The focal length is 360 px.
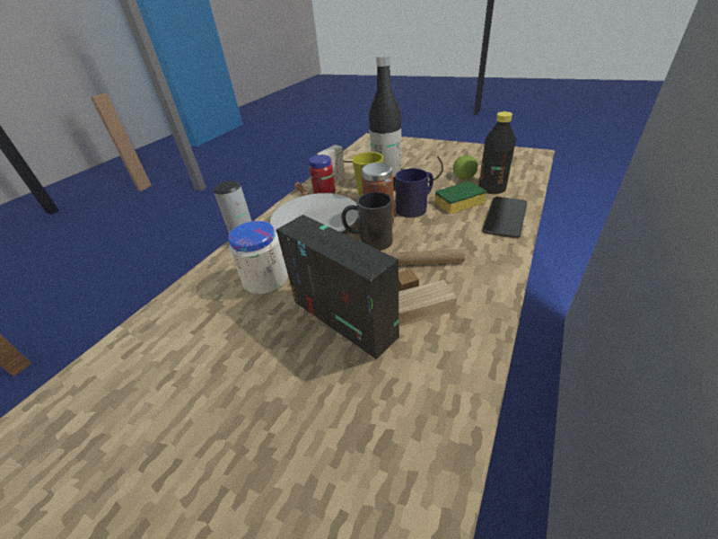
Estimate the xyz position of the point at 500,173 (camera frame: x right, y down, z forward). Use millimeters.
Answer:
(332, -224, 838)

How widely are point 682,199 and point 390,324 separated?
521 millimetres

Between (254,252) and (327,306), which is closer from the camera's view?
(327,306)

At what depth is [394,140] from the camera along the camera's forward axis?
0.84m

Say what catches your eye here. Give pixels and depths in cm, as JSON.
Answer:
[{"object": "mug", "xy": [412, 191], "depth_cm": 77.5}, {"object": "jar", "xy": [258, 257], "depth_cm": 59.7}, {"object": "bottle", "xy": [386, 119], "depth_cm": 80.7}]

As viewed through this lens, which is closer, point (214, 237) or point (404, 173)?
point (404, 173)

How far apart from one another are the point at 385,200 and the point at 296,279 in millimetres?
262

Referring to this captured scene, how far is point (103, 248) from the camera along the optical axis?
6.694ft

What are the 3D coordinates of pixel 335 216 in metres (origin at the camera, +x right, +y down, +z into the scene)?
(-0.056, -0.123, 0.839)

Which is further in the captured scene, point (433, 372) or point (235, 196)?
point (235, 196)

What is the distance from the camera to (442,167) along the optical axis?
1001 mm

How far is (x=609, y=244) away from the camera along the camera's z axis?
979 millimetres

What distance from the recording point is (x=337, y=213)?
85.0cm

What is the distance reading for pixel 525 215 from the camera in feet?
2.59

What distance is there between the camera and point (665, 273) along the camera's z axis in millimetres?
572

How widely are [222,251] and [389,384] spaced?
18.85 inches

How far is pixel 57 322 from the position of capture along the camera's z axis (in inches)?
62.63

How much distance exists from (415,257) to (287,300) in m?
0.25
